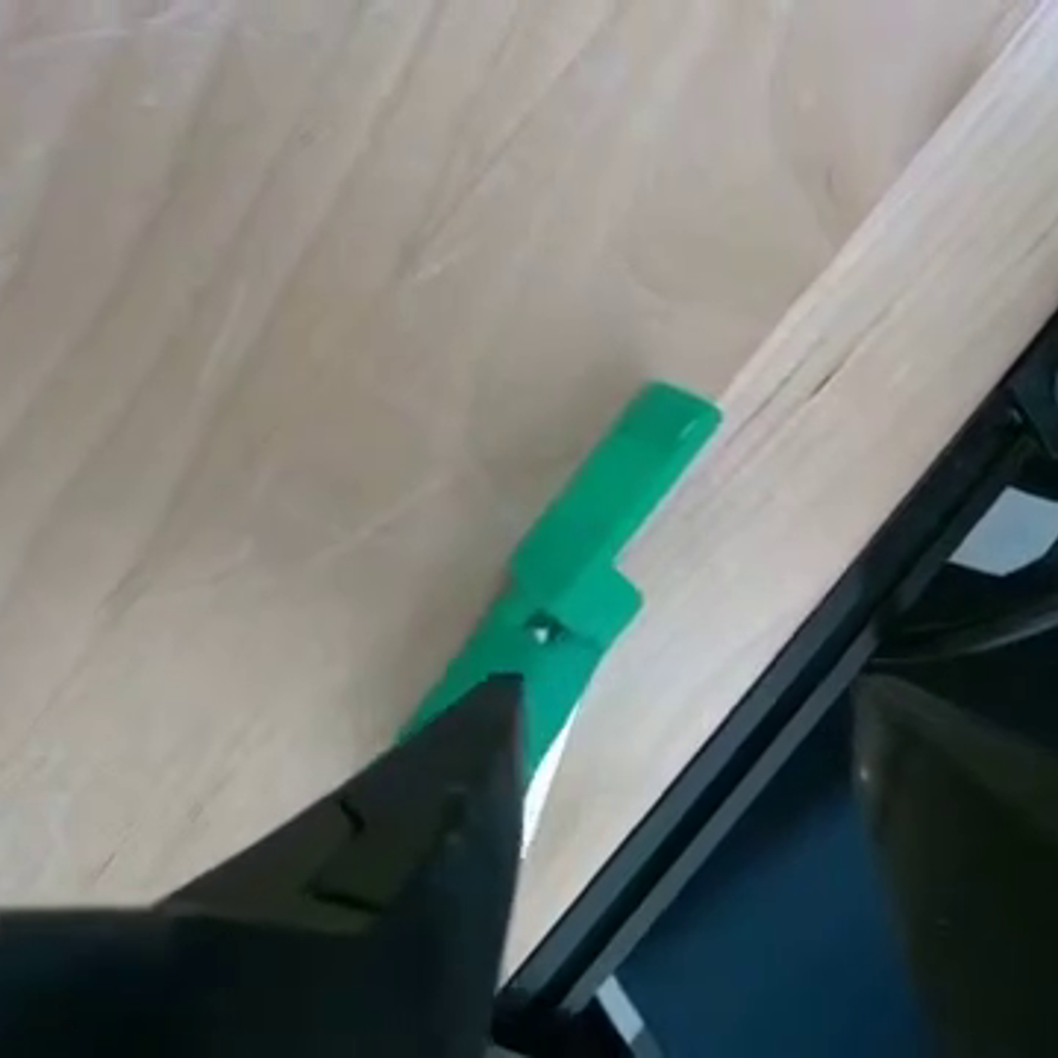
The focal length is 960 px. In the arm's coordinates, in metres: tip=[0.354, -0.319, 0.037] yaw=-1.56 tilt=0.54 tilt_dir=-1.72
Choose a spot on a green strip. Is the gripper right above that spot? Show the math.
Green strip: at (589, 559)
Spot straight below the gripper: (602, 635)
Gap right in the picture ≈ 0.000 m
Gap up in the picture ≈ 0.009 m
Picture right, in the arm's axes = (cos(yaw), sin(yaw)) = (cos(-1.56), sin(-1.56)) = (0.011, -1.000)
Picture up, in the arm's axes = (-sin(yaw), cos(yaw)) = (1.000, 0.011)
Move = gap right × picture right + gap up × picture up = 0.000 × (0.011, -1.000) + 0.009 × (1.000, 0.011) = (0.009, 0.000) m
New position = tip + move = (0.354, -0.319) + (0.009, 0.000) = (0.363, -0.319) m
Distance to move = √(0.009² + 0.000²) = 0.009 m
Lined up (within 0.02 m)? 0.009 < 0.02, so yes
